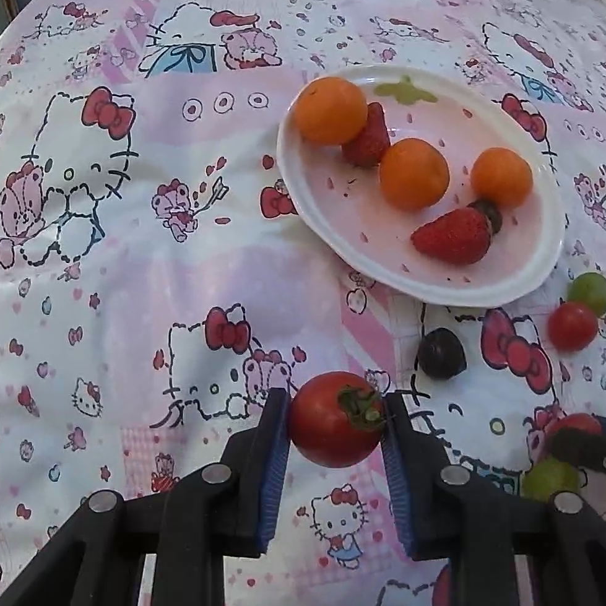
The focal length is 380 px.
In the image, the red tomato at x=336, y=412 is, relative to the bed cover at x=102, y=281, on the right.
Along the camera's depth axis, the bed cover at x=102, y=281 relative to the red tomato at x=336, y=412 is farther.
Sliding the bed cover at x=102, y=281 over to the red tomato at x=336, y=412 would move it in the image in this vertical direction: down.
